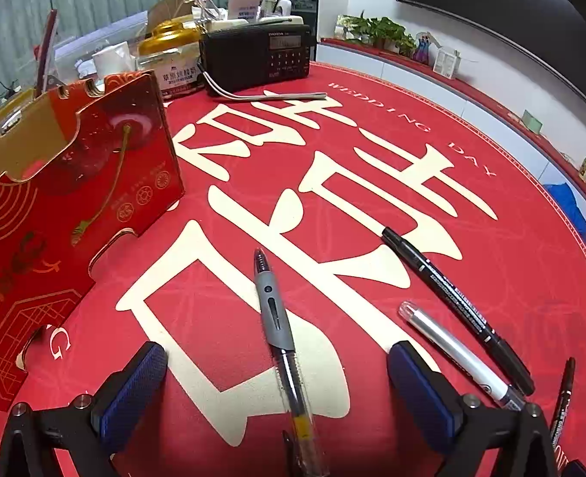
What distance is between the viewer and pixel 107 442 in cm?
4.4

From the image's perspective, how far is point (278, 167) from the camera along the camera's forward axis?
0.639ft

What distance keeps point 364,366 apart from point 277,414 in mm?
45

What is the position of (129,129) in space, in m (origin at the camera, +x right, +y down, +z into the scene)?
(-0.082, -0.059, 0.109)

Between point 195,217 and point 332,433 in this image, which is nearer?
point 332,433

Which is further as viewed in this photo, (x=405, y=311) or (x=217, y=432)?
(x=405, y=311)

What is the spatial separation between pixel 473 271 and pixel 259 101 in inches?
10.78

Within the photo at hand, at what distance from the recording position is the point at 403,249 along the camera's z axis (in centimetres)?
14.5

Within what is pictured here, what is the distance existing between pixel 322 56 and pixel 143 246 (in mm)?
2014

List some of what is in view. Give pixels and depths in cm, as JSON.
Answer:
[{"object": "red open cardboard box", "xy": [68, 216], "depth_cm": 9.4}, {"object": "silver pen", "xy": [455, 354], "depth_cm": 10.4}, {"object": "red round tablecloth", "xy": [498, 277], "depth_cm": 14.4}, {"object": "gold-lidded jar", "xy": [171, 66], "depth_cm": 26.3}, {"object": "black radio", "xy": [257, 55], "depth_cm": 28.1}, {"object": "grey-grip gel pen", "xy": [279, 346], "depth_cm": 10.5}]

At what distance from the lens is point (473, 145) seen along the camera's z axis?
0.884 ft

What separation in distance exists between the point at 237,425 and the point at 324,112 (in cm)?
28.6

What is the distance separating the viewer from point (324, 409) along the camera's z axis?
0.095 meters

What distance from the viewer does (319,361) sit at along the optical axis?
10.9 centimetres

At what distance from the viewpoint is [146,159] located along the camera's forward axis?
5.07 inches

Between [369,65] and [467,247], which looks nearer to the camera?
[467,247]

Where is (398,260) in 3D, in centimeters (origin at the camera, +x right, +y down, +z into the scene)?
(6.2, 1.2, 14.6)

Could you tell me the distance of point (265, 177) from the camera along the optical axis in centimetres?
18.7
